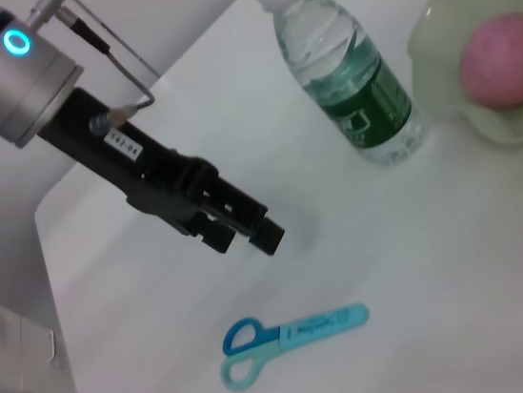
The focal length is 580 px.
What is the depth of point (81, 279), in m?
0.616
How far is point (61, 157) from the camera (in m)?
0.811
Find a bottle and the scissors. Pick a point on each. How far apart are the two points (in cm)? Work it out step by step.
Bottle: at (343, 80), depth: about 39.0 cm
Scissors: at (287, 341), depth: about 40.1 cm
Offset across the image: about 18.3 cm
Depth offset = 40.1 - 39.0 = 1.1 cm
Straight-line distance = sqrt(offset across the image^2 + depth offset^2) = sqrt(18.3^2 + 1.1^2) = 18.3 cm
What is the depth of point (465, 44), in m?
0.445
